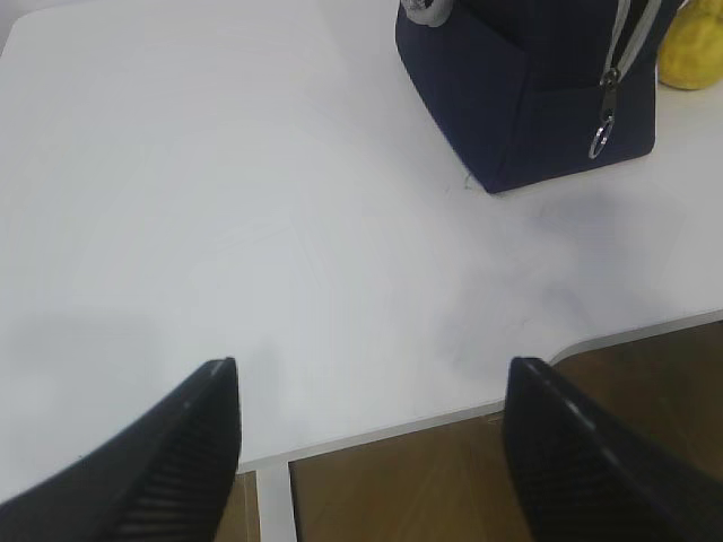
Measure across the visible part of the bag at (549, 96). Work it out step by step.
True size ~ 18.3 cm
Edge pixels: (421, 96), (654, 96)
Size in the image = 654 - 421 = 233 px
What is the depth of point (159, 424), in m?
0.089
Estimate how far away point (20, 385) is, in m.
0.377
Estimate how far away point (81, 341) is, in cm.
39.4
